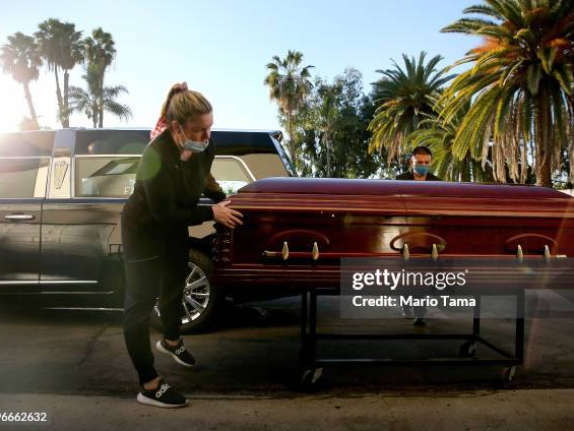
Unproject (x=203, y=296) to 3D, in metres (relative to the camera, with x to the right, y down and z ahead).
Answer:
(-0.73, 0.71, 4.74)

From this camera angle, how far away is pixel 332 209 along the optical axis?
328cm

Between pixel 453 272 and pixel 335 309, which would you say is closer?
pixel 453 272

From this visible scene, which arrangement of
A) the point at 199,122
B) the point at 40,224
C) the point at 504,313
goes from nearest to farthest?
1. the point at 199,122
2. the point at 40,224
3. the point at 504,313

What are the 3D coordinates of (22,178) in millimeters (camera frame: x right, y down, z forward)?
(-2405, -338, 4922)

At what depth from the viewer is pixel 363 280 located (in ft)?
10.7

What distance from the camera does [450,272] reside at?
10.8 ft

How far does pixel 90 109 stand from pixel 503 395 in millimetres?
42107

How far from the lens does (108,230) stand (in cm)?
469

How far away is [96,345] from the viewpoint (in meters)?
4.41

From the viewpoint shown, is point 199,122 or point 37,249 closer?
point 199,122

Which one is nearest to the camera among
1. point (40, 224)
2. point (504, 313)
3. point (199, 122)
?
point (199, 122)

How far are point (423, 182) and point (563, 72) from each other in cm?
1463

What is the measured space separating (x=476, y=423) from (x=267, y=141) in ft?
9.86

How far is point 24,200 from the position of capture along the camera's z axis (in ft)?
15.8

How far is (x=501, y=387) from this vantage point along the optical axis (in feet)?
11.4

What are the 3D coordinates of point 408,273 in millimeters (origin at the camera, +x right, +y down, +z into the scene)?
(739, 354, 3287)

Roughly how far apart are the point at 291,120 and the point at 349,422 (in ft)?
144

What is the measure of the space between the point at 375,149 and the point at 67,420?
42.2 meters

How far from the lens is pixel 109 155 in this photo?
4.88 metres

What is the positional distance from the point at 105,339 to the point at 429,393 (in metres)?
2.74

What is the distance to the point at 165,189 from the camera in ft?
9.22

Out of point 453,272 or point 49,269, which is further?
point 49,269
